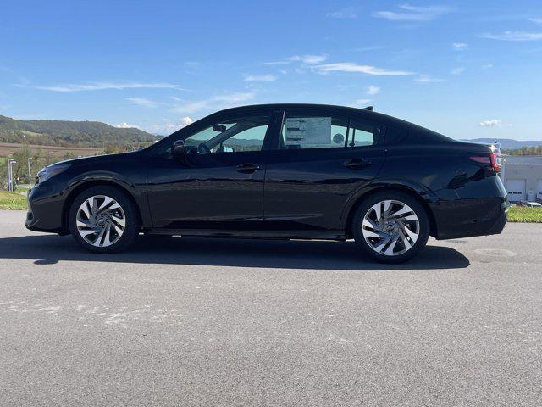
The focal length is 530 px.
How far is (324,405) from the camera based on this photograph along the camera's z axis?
2500mm

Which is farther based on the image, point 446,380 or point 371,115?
point 371,115

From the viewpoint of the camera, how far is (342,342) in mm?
3299

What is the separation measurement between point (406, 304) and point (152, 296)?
6.67 feet

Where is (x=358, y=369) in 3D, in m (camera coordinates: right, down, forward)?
(0.48, 0.91, 2.90)

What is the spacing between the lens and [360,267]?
5477 mm

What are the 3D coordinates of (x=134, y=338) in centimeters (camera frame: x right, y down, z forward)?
(-87, 86, 336)

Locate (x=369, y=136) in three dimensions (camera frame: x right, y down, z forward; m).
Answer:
(1.08, -0.74, 5.78)

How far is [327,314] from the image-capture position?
12.7ft

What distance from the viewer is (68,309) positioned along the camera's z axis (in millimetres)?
3947

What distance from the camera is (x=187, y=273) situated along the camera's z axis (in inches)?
203

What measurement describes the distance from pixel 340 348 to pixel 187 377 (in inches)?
37.3

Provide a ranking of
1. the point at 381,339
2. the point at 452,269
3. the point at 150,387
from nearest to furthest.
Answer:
1. the point at 150,387
2. the point at 381,339
3. the point at 452,269

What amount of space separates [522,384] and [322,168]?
330cm

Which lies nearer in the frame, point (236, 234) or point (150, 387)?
point (150, 387)

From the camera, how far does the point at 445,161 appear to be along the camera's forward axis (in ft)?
18.2

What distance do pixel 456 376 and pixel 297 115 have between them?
3.74 metres

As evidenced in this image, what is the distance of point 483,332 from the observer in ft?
11.4

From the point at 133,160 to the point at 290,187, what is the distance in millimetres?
1844

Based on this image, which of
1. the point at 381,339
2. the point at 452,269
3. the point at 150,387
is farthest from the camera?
the point at 452,269

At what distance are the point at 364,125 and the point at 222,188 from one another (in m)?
1.71

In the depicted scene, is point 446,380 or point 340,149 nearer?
point 446,380

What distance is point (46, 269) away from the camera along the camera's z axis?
5.33 meters
